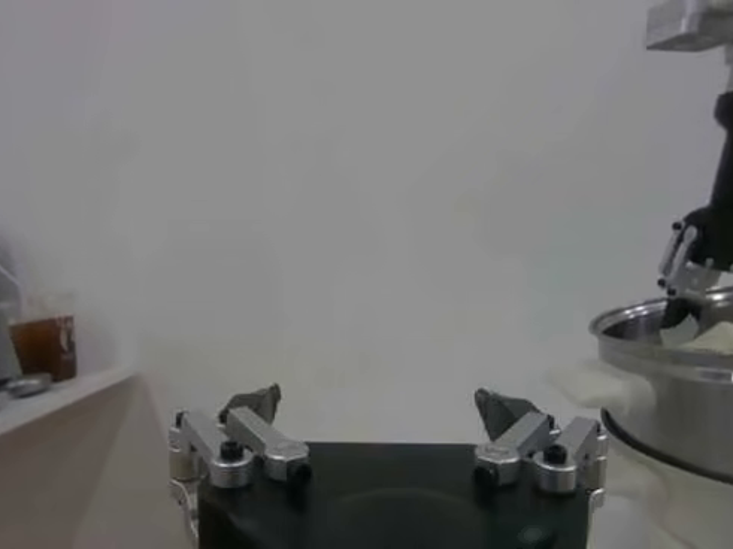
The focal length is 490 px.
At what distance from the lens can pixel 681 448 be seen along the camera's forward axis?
29.1 cm

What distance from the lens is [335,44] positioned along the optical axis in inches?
27.44

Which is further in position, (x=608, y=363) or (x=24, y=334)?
(x=24, y=334)

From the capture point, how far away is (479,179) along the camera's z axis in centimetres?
68.7

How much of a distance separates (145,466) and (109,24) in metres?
0.673

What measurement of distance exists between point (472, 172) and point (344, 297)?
0.830ft

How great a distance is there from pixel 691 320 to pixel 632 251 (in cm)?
35.7

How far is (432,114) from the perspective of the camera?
2.261ft

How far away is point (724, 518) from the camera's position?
0.911ft

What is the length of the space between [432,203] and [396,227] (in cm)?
6.0

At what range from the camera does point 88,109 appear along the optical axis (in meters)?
0.733

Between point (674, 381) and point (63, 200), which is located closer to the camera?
point (674, 381)

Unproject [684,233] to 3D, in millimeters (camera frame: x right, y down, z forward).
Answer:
(228, -29, 352)

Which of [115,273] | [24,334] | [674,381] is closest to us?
[674,381]

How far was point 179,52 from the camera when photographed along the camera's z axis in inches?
28.24

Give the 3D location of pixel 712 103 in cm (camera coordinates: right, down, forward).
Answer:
(46.4, -22.8, 65.7)

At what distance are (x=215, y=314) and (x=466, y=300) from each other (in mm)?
368

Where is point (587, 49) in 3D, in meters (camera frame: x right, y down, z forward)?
(0.301, -0.306, 0.669)

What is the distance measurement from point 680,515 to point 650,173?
500 mm

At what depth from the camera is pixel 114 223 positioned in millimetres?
737

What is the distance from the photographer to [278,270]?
0.718 meters

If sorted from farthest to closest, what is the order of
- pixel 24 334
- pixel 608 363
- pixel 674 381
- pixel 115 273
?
pixel 115 273 > pixel 24 334 > pixel 608 363 > pixel 674 381
